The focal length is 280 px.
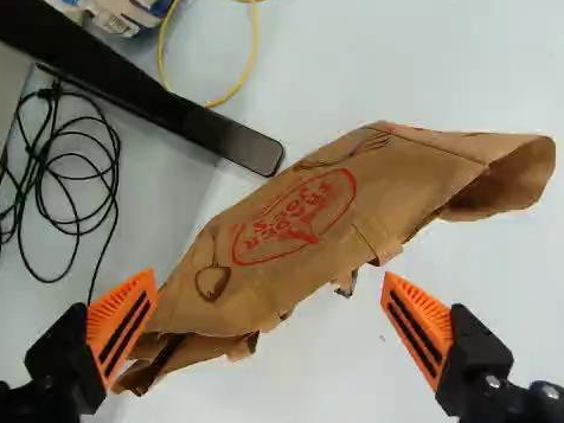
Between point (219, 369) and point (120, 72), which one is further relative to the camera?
point (219, 369)

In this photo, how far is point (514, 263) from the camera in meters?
0.474

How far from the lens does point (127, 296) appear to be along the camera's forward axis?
0.133 meters

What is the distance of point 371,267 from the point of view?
0.510 meters

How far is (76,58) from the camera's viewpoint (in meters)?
0.290

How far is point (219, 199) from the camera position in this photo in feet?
1.831

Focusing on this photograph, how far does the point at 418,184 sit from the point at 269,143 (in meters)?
0.314

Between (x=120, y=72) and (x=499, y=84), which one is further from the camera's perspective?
(x=499, y=84)

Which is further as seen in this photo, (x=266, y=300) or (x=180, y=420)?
(x=180, y=420)

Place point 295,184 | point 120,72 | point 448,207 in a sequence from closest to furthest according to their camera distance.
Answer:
1. point 448,207
2. point 120,72
3. point 295,184

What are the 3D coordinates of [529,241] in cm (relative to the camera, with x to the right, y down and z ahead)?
(40.3, 4.9, 47.0)

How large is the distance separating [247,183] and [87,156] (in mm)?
372

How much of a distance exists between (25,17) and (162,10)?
0.361 m

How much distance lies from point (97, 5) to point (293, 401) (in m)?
0.787

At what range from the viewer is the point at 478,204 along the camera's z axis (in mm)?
226

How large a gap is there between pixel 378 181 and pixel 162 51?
1.785 ft

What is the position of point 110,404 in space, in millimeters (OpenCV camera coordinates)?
(-373, 422, 593)

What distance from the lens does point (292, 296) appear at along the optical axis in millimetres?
236

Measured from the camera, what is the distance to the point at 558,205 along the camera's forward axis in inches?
18.19

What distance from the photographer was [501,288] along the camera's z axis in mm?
477

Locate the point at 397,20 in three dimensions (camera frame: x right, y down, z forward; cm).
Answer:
(20.1, -33.3, 50.3)

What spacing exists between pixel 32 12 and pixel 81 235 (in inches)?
19.57

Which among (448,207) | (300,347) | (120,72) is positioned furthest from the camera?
(300,347)
